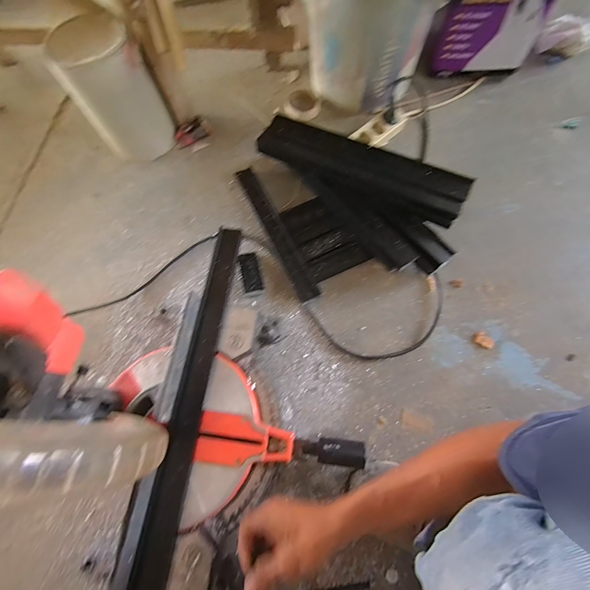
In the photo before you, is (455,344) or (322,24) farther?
(322,24)

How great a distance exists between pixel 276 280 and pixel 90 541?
540mm

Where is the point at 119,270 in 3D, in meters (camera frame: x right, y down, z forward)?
(-0.385, -0.055, 0.660)

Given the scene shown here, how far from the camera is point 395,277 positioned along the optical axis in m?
0.62

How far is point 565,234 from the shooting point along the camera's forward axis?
64.7 cm

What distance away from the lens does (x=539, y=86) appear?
2.731 ft

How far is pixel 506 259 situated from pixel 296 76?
735mm

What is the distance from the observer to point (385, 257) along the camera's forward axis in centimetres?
60.1

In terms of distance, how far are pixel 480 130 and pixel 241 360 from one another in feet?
2.64

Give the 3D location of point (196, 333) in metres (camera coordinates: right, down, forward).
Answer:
(-0.166, 0.064, 0.505)

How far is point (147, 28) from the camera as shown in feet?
1.87

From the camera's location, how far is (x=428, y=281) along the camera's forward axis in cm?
61.8

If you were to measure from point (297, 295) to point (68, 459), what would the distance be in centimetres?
46.8

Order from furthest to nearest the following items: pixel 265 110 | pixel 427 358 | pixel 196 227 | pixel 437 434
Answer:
1. pixel 265 110
2. pixel 196 227
3. pixel 427 358
4. pixel 437 434

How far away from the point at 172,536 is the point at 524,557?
0.45m

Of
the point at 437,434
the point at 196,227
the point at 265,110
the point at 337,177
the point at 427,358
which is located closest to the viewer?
the point at 437,434

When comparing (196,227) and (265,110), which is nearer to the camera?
(196,227)

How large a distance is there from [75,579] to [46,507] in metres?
0.12

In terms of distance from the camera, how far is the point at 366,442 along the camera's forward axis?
1.726 feet

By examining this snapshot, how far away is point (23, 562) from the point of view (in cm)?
47.9

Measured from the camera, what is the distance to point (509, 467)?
0.854 ft

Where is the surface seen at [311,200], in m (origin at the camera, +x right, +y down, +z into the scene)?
(0.037, -0.215, 0.687)

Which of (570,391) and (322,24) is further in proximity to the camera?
(322,24)
